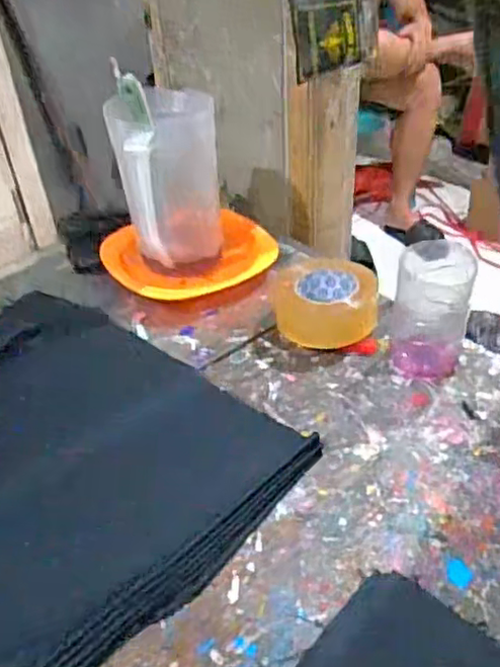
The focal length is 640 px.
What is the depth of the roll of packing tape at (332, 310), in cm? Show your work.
Edge pixels: (272, 304), (378, 304)
True size ~ 13.5 cm
Size in the image = 378 - 272 = 106 px
Distance = focal length * true size / size in the image = 640 * 13.5 / 106 = 81.5 cm
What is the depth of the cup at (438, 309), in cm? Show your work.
Edge pixels: (442, 239), (421, 378)
True size ~ 16.0 cm
Size in the image = sqrt((442 - 421)**2 + (378 - 239)**2) = 141 px
Distance = focal length * true size / size in the image = 640 * 16.0 / 141 = 72.6 cm
